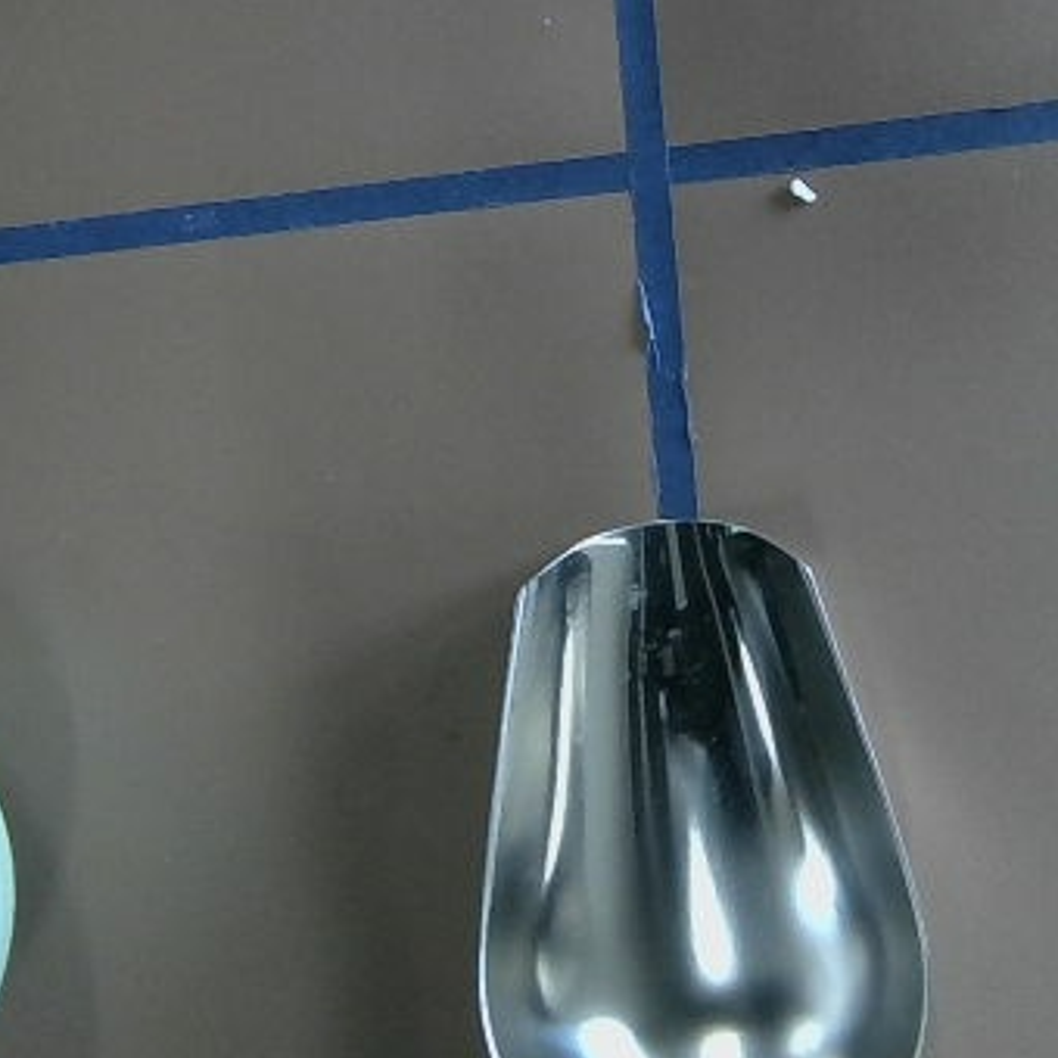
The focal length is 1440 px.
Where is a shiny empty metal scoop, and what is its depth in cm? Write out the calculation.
Location: (701, 829)
Edges: (490, 815), (891, 815)
Apparent size = 891 − 490 = 401 px
Actual size ≈ 9.1 cm
Distance from the camera = focal length × actual size ÷ apparent size = 1440 × 9.1 ÷ 401 = 32.7 cm
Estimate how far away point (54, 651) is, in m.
0.380
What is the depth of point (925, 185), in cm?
35.8
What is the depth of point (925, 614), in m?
0.351
